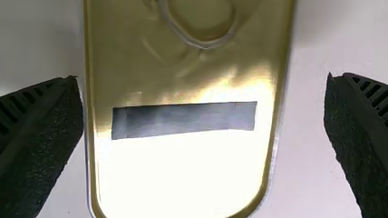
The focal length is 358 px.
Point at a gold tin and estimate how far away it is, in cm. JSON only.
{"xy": [188, 63], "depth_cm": 12.9}
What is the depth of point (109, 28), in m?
0.128
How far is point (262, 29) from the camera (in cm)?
14.4
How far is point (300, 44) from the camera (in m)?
0.159
